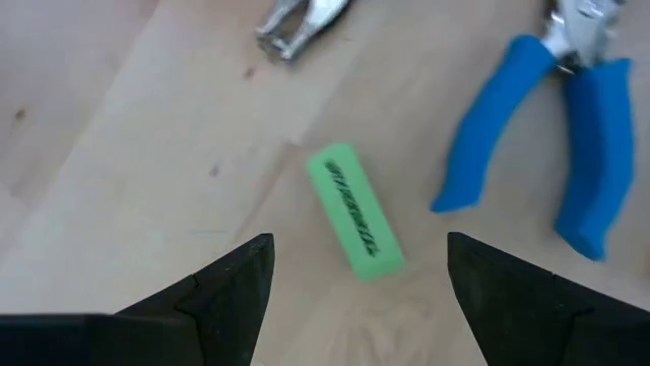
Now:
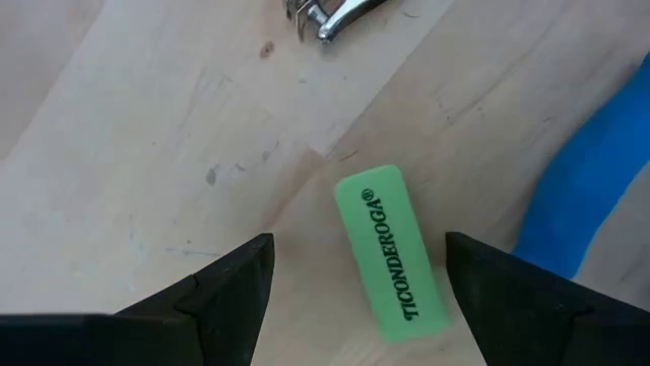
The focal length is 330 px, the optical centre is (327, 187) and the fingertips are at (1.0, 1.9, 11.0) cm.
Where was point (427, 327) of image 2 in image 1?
[386, 259]
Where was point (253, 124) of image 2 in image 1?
[242, 128]
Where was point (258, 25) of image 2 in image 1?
[242, 57]
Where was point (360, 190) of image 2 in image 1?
[323, 161]
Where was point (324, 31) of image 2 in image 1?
[286, 54]
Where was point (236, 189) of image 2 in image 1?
[233, 177]
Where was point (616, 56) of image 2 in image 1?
[492, 48]
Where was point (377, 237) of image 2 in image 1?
[340, 193]
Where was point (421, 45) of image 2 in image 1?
[358, 58]
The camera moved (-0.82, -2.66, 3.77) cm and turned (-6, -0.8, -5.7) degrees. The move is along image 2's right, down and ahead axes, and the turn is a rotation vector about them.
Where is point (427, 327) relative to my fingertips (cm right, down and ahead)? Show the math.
Same point in image 1: (386, 259)
Lens distortion: small
Without the rotation = (386, 259) rotated by (6, 0.8, 5.7) degrees = (384, 229)
Disparity in y = 229 - 327 = -98 px
Pixels from centre = 229 - 187 = 42 px
Depth = (focal length · move down - pixels from centre · move ahead) / disparity = (330 · (-2.66) - 42 · 3.77) / (-98) = (-877.8 - 158.34) / (-98) = -1036.14 / (-98) = 10.6 cm
Right of the camera = (x - centre x) · depth / focal length = (427 - 327) · 10.6 / 330 = 3.2 cm
Down from the camera = (y - centre y) · depth / focal length = (327 - 187) · 10.6 / 330 = 4.5 cm
Offset = (right, down, depth) - fingertips = (3.2, 4.5, 10.6) - (1.0, 1.9, 11.0) = (2.2, 2.6, -0.4) cm
Between the fingers? no
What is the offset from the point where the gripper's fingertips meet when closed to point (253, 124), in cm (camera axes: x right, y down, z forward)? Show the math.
Same point in image 1: (242, 128)
Lens distortion: small
Without the rotation = (242, 128) rotated by (6, 0.8, 5.7) degrees = (253, 84)
Disparity in y = 84 - 124 = -40 px
Pixels from centre = 84 - 187 = -103 px
Depth = (focal length · move down - pixels from centre · move ahead) / disparity = (330 · (-2.66) - (-103) · 3.77) / (-40) = (-877.8 - (-388.31)) / (-40) = -489.49 / (-40) = 12.2 cm
Right of the camera = (x - centre x) · depth / focal length = (253 - 327) · 12.2 / 330 = -2.7 cm
Down from the camera = (y - centre y) · depth / focal length = (124 - 187) · 12.2 / 330 = -2.3 cm
Offset = (right, down, depth) - fingertips = (-2.7, -2.3, 12.2) - (1.0, 1.9, 11.0) = (-3.7, -4.2, 1.2) cm
Between the fingers? no
